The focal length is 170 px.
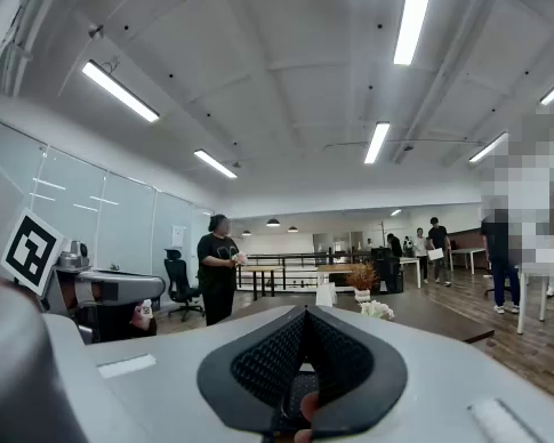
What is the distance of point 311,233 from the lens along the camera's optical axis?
5479mm

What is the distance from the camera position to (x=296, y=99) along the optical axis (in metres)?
2.646

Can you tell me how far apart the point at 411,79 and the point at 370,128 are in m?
1.308

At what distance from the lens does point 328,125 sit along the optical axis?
10.353 feet

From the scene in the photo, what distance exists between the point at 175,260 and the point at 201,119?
8.289 feet

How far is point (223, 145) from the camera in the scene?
362.9cm

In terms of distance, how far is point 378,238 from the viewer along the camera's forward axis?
4.786 m

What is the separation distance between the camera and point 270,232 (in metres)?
5.918

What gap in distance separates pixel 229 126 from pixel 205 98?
30.51 inches

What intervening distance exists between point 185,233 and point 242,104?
9.705 ft

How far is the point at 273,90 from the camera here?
2.460 meters

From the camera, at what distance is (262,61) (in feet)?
6.394

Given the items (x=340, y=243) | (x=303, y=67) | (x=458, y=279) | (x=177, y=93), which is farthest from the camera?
(x=340, y=243)

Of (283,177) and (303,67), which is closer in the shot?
(303,67)

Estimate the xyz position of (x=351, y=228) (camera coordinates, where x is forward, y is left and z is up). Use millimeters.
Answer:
(5122, -2337, -246)

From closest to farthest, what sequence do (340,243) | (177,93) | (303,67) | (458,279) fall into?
1. (303,67)
2. (177,93)
3. (458,279)
4. (340,243)

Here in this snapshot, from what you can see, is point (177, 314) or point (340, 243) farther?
point (340, 243)

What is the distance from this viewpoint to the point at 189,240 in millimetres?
3938

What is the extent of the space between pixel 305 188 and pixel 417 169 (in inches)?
121.19

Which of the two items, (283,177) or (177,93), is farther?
(283,177)

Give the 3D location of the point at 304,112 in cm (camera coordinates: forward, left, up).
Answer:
(290.8, -45.9, 206.8)

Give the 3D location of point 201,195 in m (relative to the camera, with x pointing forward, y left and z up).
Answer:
(4.492, 2.008, 0.668)

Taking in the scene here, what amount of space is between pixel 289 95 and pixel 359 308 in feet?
10.409
